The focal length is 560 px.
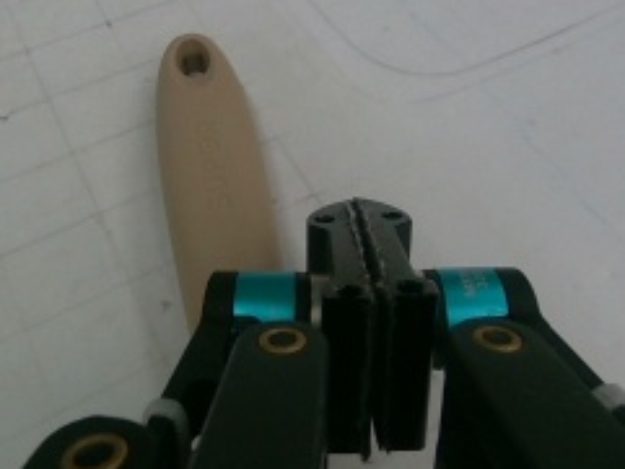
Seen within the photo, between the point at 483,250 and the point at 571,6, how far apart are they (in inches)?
3.60

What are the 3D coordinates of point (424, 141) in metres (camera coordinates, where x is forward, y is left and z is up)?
(0.144, -0.028, 0.024)

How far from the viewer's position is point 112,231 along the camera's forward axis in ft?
0.415

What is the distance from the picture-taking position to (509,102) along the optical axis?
5.95 inches

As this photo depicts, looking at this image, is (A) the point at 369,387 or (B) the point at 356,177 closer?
(A) the point at 369,387

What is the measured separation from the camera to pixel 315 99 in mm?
148

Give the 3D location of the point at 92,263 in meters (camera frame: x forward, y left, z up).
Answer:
(0.123, 0.049, -0.006)

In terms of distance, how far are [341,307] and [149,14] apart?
0.400 feet

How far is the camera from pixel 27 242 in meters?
0.124

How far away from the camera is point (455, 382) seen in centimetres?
6.9

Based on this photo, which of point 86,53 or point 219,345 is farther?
point 86,53

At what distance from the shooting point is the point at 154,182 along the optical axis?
13.3cm

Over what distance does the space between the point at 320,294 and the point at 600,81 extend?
0.120 meters

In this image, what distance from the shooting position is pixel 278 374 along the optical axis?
6.3cm

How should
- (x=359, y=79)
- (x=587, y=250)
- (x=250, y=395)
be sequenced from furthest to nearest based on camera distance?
(x=359, y=79), (x=587, y=250), (x=250, y=395)

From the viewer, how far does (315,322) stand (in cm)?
7.9

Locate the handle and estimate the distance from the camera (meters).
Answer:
(216, 185), 0.123 meters
